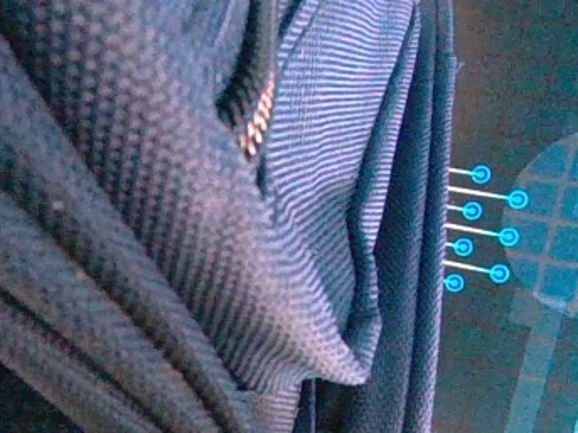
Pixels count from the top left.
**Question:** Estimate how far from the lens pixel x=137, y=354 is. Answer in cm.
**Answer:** about 5.6cm

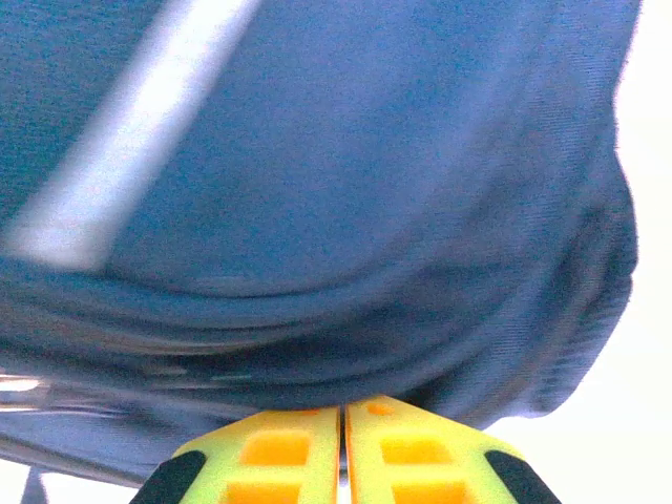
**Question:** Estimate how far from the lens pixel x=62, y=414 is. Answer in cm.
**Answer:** about 10.2cm

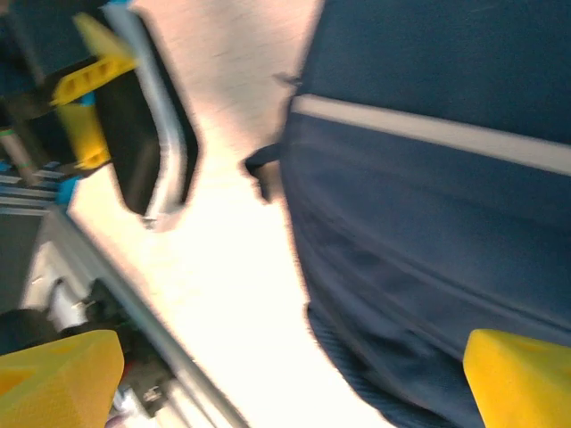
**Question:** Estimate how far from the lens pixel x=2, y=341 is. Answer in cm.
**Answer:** about 32.5cm

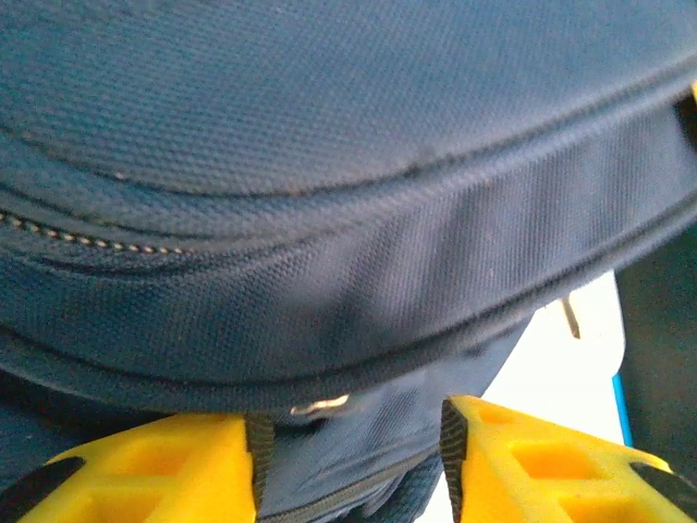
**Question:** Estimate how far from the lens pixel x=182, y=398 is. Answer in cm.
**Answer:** about 7.0cm

